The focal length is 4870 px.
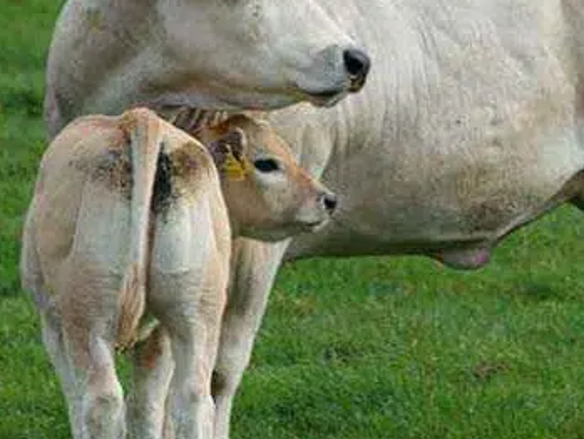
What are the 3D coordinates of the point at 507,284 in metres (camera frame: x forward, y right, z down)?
(23.11, 1.03, 0.31)

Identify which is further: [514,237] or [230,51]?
[514,237]

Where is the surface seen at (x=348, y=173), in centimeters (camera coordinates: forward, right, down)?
(1656, 19, -16)

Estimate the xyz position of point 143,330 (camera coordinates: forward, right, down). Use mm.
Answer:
(14950, -457, 341)

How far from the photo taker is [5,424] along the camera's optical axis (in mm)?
17790

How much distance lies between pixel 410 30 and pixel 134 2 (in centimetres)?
139

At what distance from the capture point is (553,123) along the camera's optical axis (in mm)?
16782

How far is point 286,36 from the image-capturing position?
15275 millimetres

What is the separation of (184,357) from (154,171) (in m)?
0.65

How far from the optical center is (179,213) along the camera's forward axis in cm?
1408

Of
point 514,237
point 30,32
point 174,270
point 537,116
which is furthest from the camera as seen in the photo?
point 30,32

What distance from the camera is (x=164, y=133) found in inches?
559

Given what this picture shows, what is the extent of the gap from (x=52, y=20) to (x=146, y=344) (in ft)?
77.0

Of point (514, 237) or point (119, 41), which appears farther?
point (514, 237)

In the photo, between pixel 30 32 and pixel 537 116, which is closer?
pixel 537 116

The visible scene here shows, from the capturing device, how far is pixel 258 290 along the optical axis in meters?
16.3

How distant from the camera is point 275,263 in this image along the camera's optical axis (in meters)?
16.4

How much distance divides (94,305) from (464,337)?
6950 mm

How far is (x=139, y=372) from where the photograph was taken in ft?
50.5

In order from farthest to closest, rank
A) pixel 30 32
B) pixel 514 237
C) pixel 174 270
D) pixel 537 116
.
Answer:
pixel 30 32
pixel 514 237
pixel 537 116
pixel 174 270

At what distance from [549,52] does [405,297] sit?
19.0ft

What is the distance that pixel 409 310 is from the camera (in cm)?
2187

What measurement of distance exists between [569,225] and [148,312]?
11.7 meters
